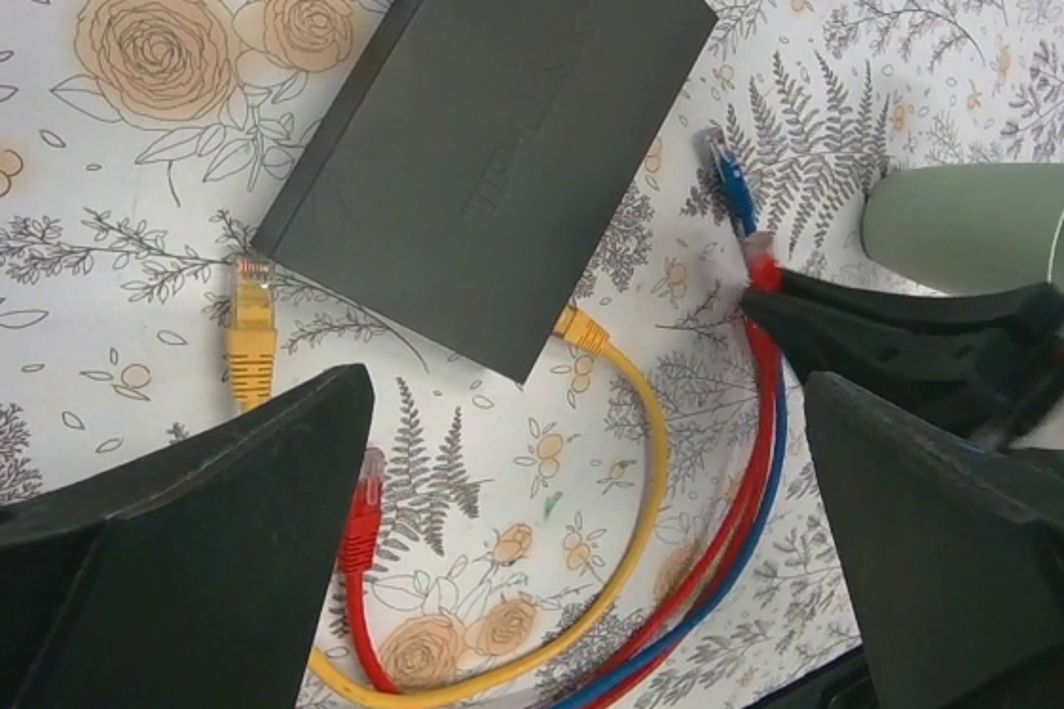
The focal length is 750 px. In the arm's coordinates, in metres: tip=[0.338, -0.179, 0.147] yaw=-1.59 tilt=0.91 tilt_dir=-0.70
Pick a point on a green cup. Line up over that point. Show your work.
Green cup: pixel (975, 228)
Going straight down, the gripper lands at: (379, 299)
Gap right in the image ≈ 0.273 m
Gap up in the image ≈ 0.007 m
Image right, in the arm's axes = (cos(yaw), sin(yaw)) = (cos(-1.59), sin(-1.59)) = (-0.019, -1.000)
Image up, in the arm's axes = (-sin(yaw), cos(yaw)) = (1.000, -0.019)
Move = gap right * image right + gap up * image up = 0.273 * (-0.019, -1.000) + 0.007 * (1.000, -0.019) = (0.002, -0.273) m
Target = tip + move = (0.338, -0.179) + (0.002, -0.273) = (0.340, -0.452) m
Length of the move = sqrt(0.002^2 + (-0.273)^2) = 0.273 m
Lined up already (within 0.02 m)? 0.273 >= 0.02, so no
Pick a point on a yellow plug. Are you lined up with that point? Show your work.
Yellow plug: pixel (251, 336)
Going straight down, the gripper lands at: (379, 299)
Gap right in the image ≈ -0.035 m
Gap up in the image ≈ -0.010 m
Image right, in the arm's axes = (cos(yaw), sin(yaw)) = (cos(-1.59), sin(-1.59)) = (-0.019, -1.000)
Image up, in the arm's axes = (-sin(yaw), cos(yaw)) = (1.000, -0.019)
Move = gap right * image right + gap up * image up = -0.035 * (-0.019, -1.000) + (-0.010) * (1.000, -0.019) = (-0.009, 0.035) m
Target = tip + move = (0.338, -0.179) + (-0.009, 0.035) = (0.329, -0.144) m
Length of the move = sqrt((-0.009)^2 + 0.035^2) = 0.036 m
Lined up (within 0.02 m)? 0.036 >= 0.02, so no
